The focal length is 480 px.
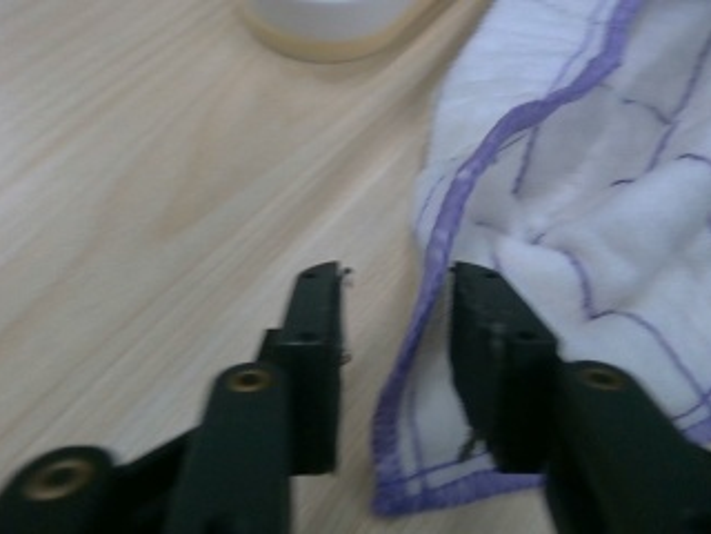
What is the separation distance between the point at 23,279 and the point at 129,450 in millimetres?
57

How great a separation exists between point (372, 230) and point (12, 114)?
0.404 feet

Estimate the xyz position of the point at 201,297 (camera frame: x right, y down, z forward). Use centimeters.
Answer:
(-4.2, 0.8, 13.2)

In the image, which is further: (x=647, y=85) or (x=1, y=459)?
(x=647, y=85)

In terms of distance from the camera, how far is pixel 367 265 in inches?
5.43

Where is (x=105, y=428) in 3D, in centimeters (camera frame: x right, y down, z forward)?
(-6.0, 3.9, 11.6)

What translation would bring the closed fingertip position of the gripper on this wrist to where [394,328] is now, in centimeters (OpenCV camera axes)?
(-0.1, 0.9, 1.0)

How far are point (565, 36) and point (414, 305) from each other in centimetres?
10.4

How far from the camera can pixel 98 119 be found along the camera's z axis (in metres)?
0.16

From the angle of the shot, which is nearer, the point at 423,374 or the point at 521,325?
the point at 521,325

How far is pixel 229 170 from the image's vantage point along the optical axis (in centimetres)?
15.0

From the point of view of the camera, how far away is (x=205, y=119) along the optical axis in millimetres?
158

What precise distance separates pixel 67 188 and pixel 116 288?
0.04 m

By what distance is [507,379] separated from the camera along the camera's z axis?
0.07m

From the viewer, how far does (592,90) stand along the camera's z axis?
159 millimetres

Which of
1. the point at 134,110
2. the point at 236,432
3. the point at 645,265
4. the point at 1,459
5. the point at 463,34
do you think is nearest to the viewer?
the point at 236,432

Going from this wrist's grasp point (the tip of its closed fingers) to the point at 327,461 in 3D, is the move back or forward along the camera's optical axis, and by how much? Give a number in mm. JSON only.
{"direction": "back", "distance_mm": 33}

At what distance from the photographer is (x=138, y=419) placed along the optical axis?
0.12 m

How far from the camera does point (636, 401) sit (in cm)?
6.2

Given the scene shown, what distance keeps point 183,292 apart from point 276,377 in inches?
2.78

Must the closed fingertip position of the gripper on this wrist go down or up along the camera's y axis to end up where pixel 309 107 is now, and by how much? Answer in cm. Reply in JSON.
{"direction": "up", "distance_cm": 6.0}

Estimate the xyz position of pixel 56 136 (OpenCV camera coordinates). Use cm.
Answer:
(-9.5, -4.1, 15.2)

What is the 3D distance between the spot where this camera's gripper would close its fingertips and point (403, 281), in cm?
2.4

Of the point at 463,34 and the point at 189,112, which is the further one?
the point at 463,34

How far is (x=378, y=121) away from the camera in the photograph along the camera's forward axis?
161 millimetres

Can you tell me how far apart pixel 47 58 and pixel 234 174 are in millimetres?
84

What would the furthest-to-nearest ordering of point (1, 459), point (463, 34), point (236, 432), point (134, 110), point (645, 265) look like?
point (463, 34) → point (134, 110) → point (645, 265) → point (1, 459) → point (236, 432)
